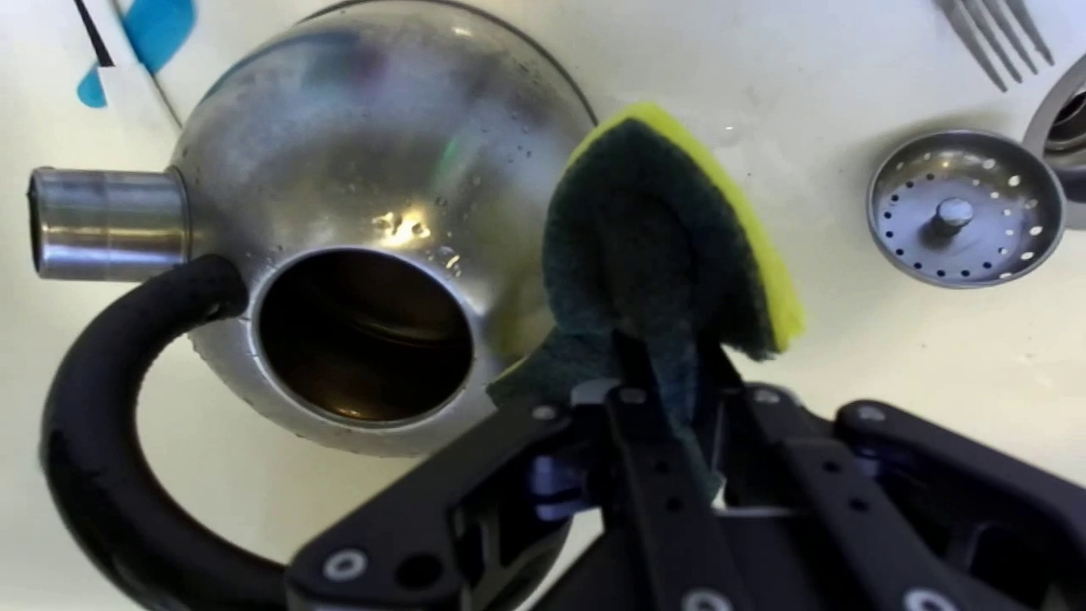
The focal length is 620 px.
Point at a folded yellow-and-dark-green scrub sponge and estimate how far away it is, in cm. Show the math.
Pixel: (628, 247)
Edges: (543, 240), (786, 346)
Size in the image = √((786 − 543)² + (346 − 240)²) = 265 px
True size ≈ 6.0 cm
Depth = focal length × true size ÷ size in the image = 620 × 6.0 ÷ 265 = 14.0 cm
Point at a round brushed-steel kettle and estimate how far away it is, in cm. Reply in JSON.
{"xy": [373, 194], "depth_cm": 19.5}
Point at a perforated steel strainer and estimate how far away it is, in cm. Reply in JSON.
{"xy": [950, 211], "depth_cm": 29.2}
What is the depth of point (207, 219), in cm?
19.4
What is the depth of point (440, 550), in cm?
8.7
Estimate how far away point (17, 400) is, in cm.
30.3
